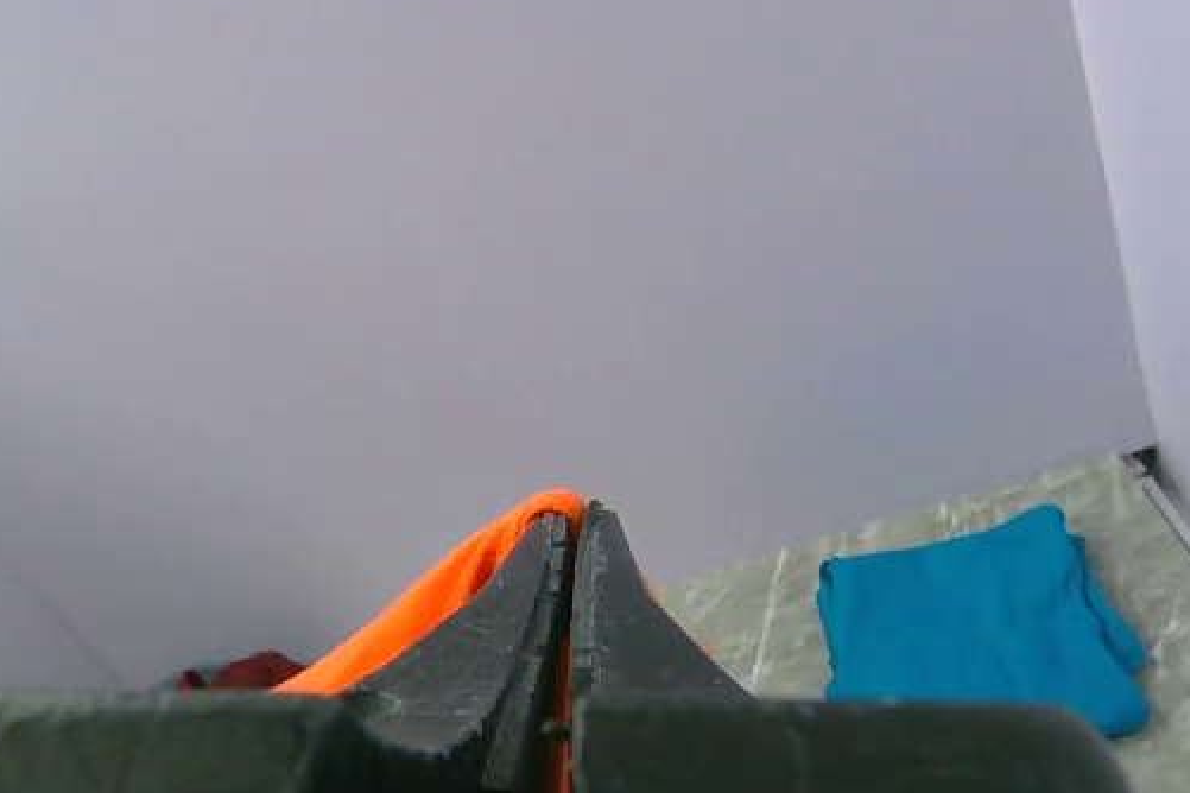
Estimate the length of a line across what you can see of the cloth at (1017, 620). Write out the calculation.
Physical size ≈ 22.7 cm
Edge pixels: (823, 620), (1124, 620)
Size in the image = 1124 − 823 = 301 px
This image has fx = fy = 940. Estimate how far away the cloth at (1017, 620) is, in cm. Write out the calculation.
Distance from the camera = focal length × physical size / size in the image = 940 × 22.7 / 301 = 70.9 cm
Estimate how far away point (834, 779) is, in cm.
3.2
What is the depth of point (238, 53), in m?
0.741
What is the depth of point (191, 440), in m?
0.939
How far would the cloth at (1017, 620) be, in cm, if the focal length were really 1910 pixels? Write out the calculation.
Distance from the camera = focal length × physical size / size in the image = 1910 × 22.7 / 301 = 144.0 cm
